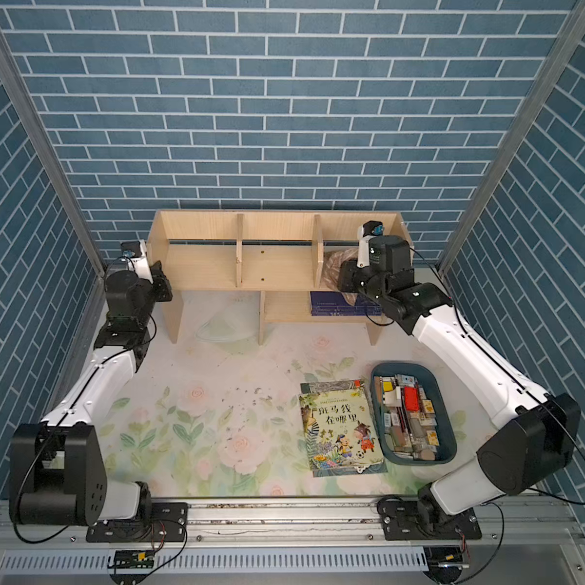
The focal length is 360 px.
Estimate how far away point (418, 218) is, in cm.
111.7
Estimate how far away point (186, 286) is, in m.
0.849
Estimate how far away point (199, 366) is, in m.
0.997
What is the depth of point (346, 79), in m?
0.814
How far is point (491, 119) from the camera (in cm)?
89.2
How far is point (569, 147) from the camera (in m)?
0.769
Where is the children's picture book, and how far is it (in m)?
(342, 436), 0.860 m
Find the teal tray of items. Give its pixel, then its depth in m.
(415, 425), 0.861 m
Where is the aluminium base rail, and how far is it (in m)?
(551, 516), 0.774 m
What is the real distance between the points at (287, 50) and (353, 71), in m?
0.157
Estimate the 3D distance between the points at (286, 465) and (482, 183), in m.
0.930
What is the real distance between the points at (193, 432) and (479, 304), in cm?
90.4
